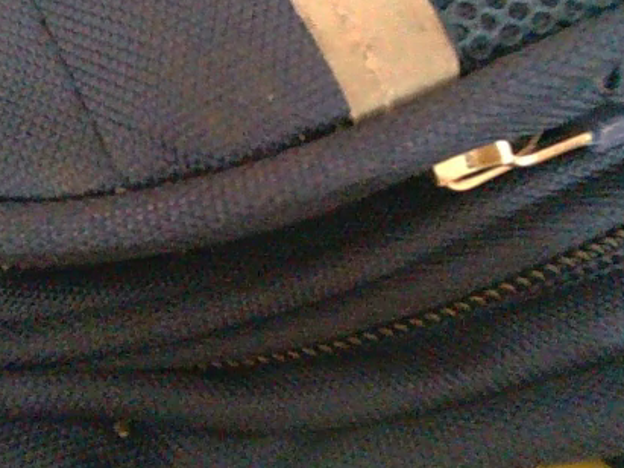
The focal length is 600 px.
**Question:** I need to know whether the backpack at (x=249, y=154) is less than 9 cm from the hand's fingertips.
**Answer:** yes

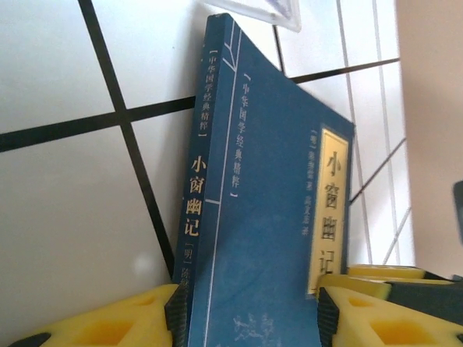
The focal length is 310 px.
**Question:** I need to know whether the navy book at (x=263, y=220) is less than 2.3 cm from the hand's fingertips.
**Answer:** no

